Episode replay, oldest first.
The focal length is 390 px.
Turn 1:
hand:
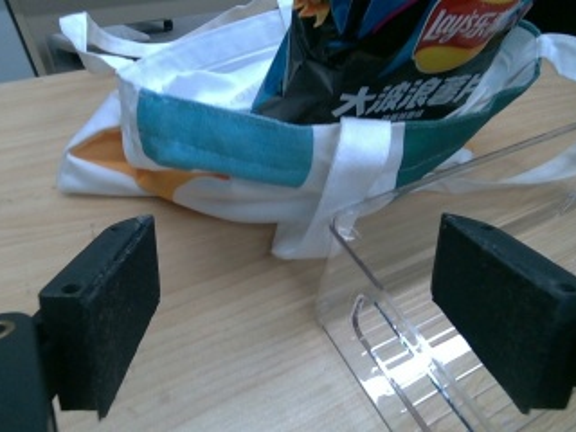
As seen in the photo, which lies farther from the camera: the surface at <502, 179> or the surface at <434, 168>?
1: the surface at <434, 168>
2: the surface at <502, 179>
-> 2: the surface at <502, 179>
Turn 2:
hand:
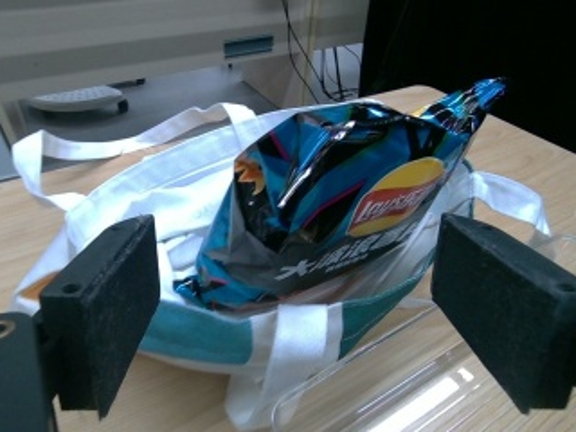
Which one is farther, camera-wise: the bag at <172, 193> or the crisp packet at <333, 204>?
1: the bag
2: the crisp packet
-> 1: the bag
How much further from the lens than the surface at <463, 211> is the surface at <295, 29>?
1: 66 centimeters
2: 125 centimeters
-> 2: 125 centimeters
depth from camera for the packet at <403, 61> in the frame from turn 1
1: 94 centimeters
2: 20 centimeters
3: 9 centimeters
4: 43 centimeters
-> 2: 20 centimeters
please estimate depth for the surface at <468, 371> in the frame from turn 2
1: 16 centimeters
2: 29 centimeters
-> 2: 29 centimeters
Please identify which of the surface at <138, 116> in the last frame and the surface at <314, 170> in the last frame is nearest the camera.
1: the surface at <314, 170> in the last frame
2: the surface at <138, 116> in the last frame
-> 1: the surface at <314, 170> in the last frame
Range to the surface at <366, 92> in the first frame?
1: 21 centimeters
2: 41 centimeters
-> 1: 21 centimeters
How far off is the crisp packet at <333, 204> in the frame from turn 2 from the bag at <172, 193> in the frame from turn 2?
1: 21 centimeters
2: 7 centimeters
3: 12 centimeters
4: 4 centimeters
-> 1: 21 centimeters
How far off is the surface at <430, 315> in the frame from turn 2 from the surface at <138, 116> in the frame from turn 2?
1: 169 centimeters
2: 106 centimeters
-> 1: 169 centimeters
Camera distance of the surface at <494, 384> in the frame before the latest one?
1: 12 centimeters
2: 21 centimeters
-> 2: 21 centimeters
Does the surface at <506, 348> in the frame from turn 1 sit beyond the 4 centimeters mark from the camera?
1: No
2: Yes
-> 2: Yes
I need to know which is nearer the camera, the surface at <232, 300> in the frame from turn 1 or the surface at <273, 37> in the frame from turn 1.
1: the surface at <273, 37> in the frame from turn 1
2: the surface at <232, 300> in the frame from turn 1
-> 2: the surface at <232, 300> in the frame from turn 1
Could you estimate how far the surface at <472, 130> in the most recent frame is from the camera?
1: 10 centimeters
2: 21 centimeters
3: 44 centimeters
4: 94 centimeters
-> 2: 21 centimeters
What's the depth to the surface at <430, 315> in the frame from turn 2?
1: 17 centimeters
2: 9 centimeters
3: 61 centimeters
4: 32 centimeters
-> 4: 32 centimeters
